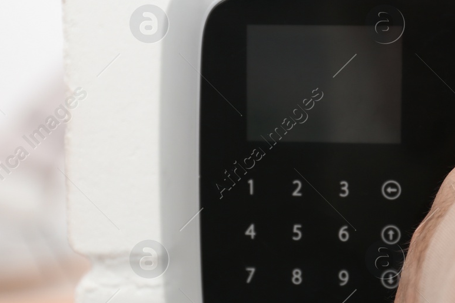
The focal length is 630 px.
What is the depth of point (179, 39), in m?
0.230
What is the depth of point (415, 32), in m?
0.225
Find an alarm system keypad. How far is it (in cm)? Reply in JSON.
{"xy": [342, 151], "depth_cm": 23.0}
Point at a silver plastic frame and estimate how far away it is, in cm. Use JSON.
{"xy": [189, 80], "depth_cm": 23.0}
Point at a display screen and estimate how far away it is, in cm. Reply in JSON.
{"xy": [322, 85], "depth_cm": 22.8}
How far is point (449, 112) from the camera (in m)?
0.227
